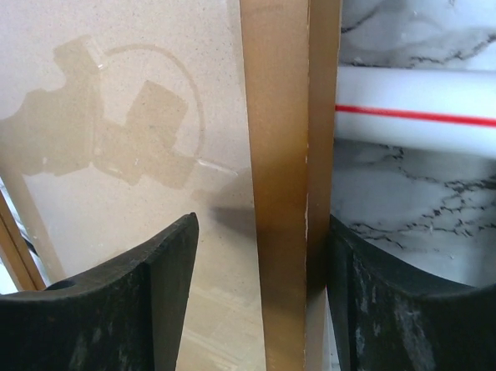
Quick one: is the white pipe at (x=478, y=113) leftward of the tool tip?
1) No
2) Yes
1
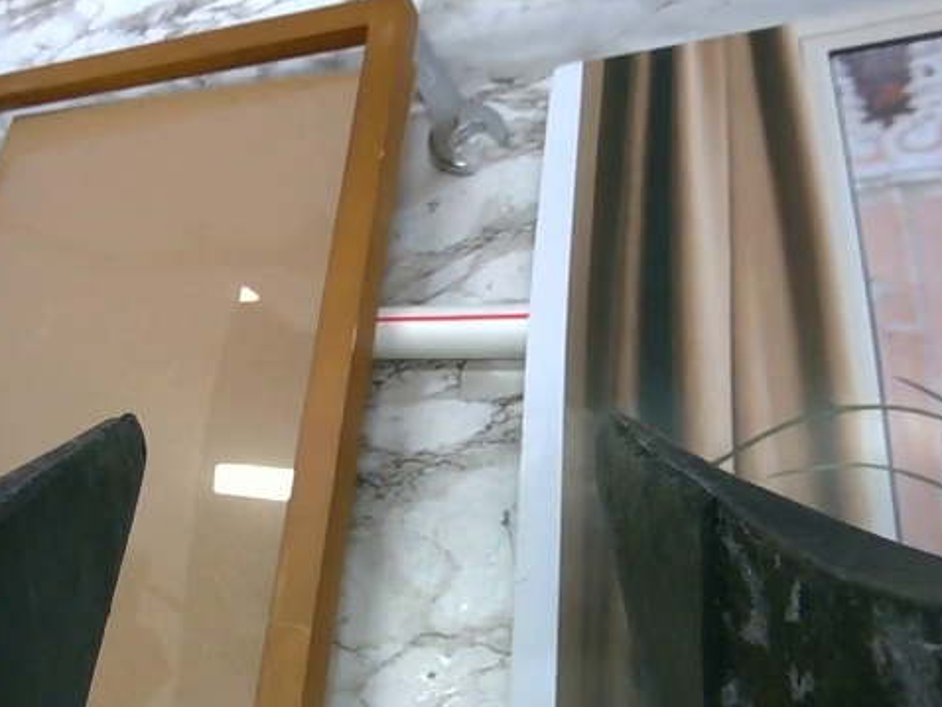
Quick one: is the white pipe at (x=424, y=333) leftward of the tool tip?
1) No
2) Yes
1
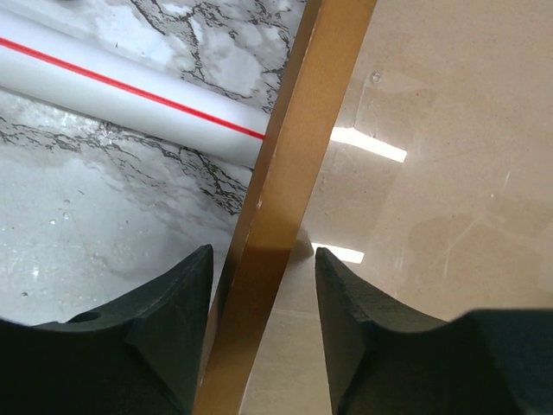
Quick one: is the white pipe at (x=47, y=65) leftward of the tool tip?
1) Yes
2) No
1
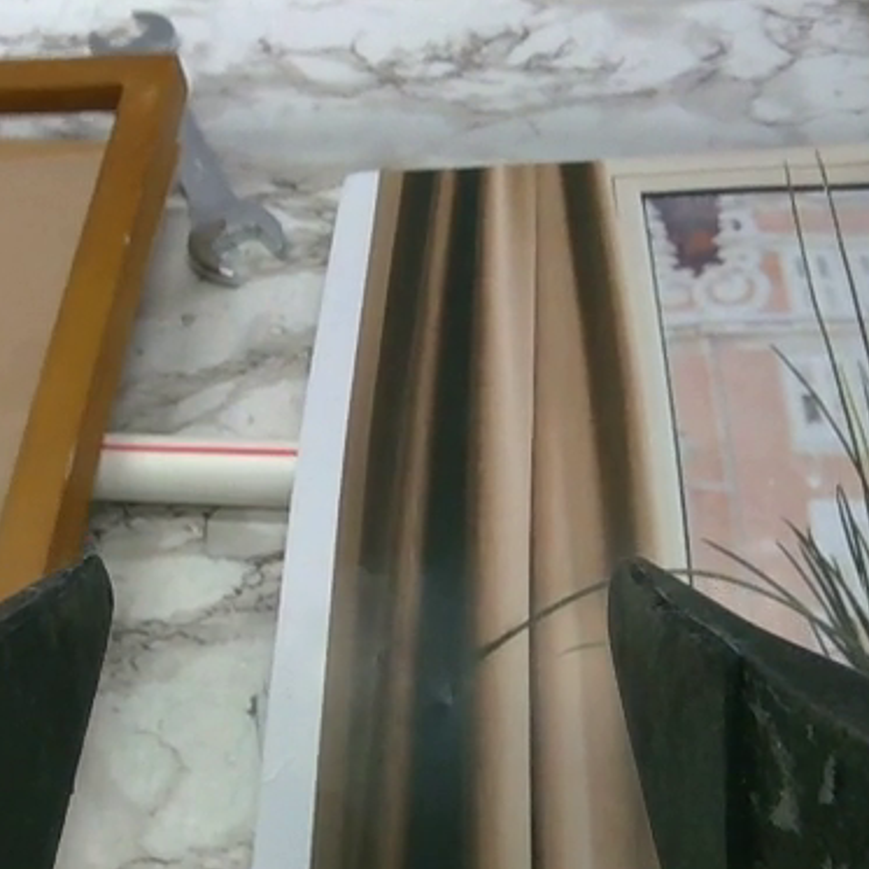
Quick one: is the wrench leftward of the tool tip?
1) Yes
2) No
1
